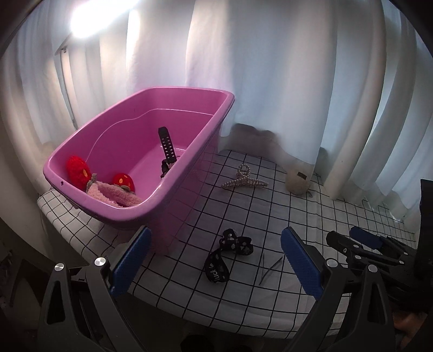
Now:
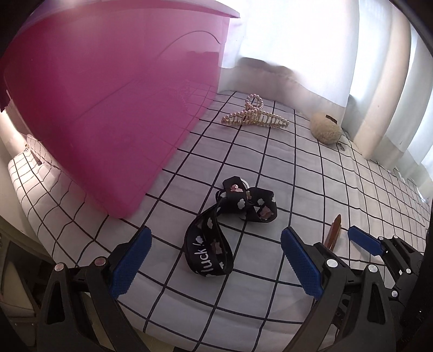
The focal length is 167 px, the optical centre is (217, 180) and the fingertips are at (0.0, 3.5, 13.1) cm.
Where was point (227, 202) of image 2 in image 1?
[225, 245]
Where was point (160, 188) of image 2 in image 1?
[186, 237]
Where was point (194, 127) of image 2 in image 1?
[203, 190]
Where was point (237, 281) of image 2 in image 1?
[232, 285]
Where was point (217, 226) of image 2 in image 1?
[221, 257]
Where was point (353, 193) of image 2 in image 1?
[312, 231]
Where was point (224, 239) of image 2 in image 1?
[224, 264]
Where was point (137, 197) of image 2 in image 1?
[173, 242]
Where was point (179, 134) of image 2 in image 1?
[195, 199]
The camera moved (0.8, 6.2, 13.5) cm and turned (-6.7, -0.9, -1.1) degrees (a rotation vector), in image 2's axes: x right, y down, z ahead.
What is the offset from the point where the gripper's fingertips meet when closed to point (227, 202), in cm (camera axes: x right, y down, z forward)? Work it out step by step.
Match in image 1: (225, 245)
Lens distortion: too large to triangulate
Depth by eye ≈ 14.9 cm
Right of the camera = (x - centre x) × depth / focal length = (227 - 217) × 14.9 / 167 = 0.9 cm
Down from the camera = (y - centre y) × depth / focal length = (202 - 180) × 14.9 / 167 = 2.0 cm
Offset = (right, down, depth) - fingertips = (0.9, 2.0, 14.9) - (0.0, 3.5, 13.1) = (0.9, -1.5, 1.8) cm
Is that point where the fingertips would close? no
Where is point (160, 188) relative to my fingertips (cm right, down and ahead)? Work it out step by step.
Match in image 1: (186, 237)
Lens distortion: small
Without the rotation = (186, 237) rotated by (6.7, 0.9, 1.1) degrees = (189, 215)
Disparity in x = 189 - 160 = 29 px
Pixels from centre = 189 - 217 = -28 px
Depth = (focal length × move right - pixels from centre × move ahead) / disparity = (167 × 0.8 - (-28) × 13.5) / 29 = (133.6 - (-378)) / 29 = 511.6 / 29 = 17.6 cm
Right of the camera ≈ -6.3 cm
Down from the camera ≈ 0.9 cm
Offset = (right, down, depth) - fingertips = (-6.3, 0.9, 17.6) - (0.0, 3.5, 13.1) = (-6.3, -2.6, 4.5) cm
Is that point where the fingertips would close? no
